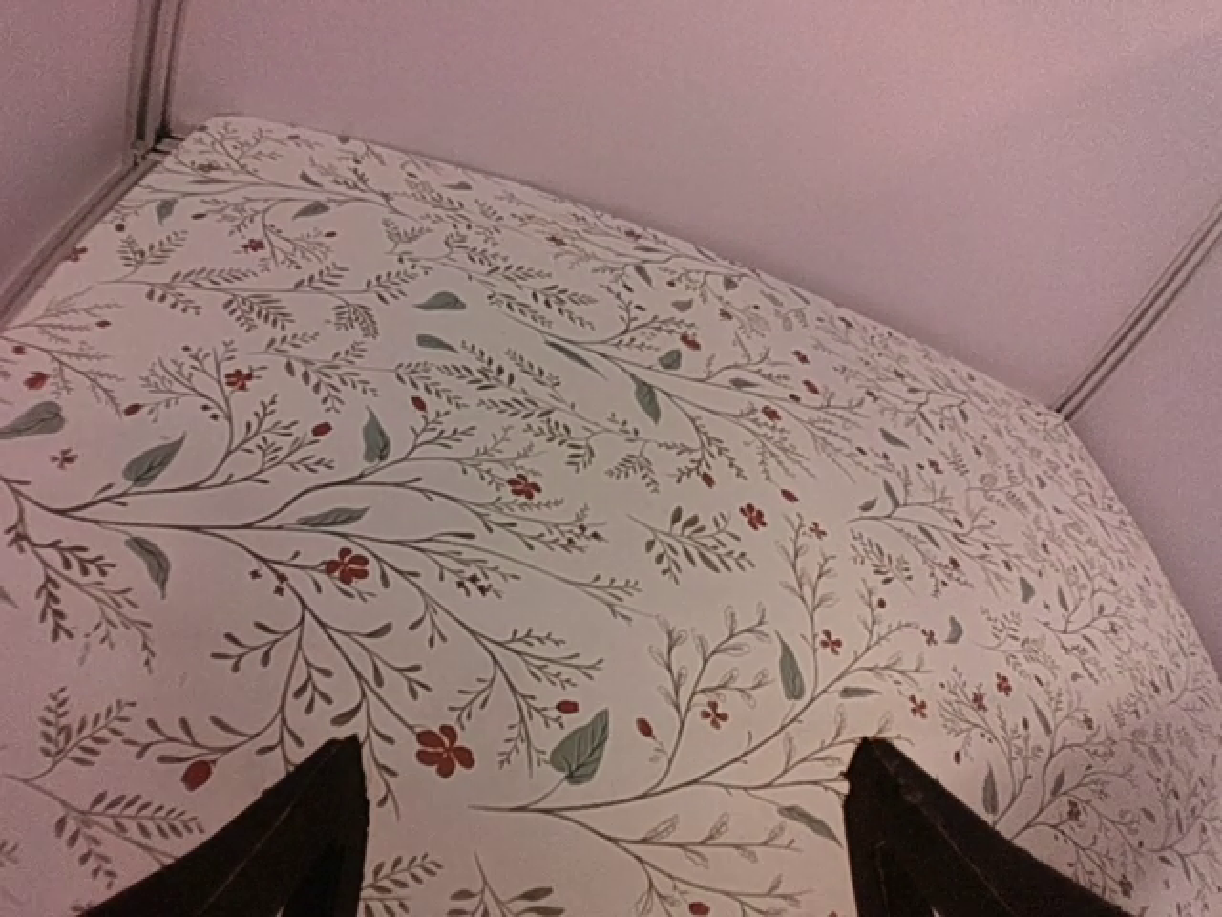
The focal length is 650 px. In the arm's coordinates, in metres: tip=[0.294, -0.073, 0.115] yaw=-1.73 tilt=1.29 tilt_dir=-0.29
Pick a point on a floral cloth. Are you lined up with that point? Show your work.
Floral cloth: pixel (422, 457)
Going straight down, the gripper lands at: (454, 873)
Gap right in the image ~ -0.037 m
Gap up in the image ~ 0.164 m
Image right, in the arm's axes = (cos(yaw), sin(yaw)) = (cos(-1.73), sin(-1.73)) = (-0.159, -0.987)
Image up, in the arm's axes = (-sin(yaw), cos(yaw)) = (0.987, -0.159)
Move = gap right * image right + gap up * image up = -0.037 * (-0.159, -0.987) + 0.164 * (0.987, -0.159) = (0.168, 0.010) m
Goal = tip + move = (0.294, -0.073) + (0.168, 0.010) = (0.462, -0.063) m
Distance to move = sqrt(0.168**2 + 0.010**2) = 0.168 m
Lined up (within 0.02 m)? 0.168 >= 0.02, so no
